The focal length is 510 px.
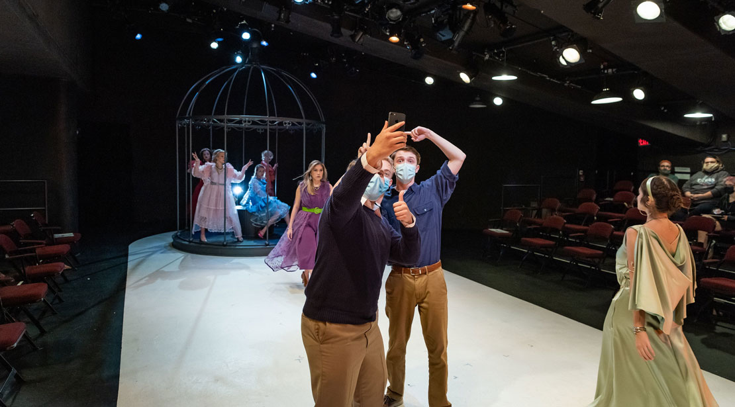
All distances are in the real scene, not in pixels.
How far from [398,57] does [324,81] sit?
326 cm

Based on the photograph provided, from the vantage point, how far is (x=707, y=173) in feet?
27.1

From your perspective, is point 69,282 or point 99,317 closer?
point 99,317

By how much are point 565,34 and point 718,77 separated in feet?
7.18

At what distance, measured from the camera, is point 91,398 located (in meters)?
3.42

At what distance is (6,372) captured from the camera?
3.76 metres

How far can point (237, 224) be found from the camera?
9.04 meters

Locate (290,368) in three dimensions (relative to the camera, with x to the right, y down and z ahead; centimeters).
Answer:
(-59, 126, 388)

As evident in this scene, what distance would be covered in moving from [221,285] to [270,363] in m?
2.69

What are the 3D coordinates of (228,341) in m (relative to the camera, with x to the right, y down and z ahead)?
(-1.22, 1.21, 4.46)

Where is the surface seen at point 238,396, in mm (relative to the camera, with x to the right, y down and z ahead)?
(-871, 1300, 3418)

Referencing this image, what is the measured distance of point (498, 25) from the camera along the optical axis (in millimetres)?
6527

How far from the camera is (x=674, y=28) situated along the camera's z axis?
231 inches

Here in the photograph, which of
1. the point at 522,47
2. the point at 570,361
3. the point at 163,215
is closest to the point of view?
the point at 570,361

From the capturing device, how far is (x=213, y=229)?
9062 mm

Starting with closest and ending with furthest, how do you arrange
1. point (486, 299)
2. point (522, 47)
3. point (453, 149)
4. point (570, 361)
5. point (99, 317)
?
point (453, 149) → point (570, 361) → point (99, 317) → point (486, 299) → point (522, 47)

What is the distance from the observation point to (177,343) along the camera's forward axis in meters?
4.38

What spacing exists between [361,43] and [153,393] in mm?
6971

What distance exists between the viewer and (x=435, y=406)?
2994mm

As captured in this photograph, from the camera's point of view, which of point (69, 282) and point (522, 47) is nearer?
point (69, 282)

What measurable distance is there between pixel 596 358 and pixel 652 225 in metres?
2.00

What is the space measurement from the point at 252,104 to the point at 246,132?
71cm
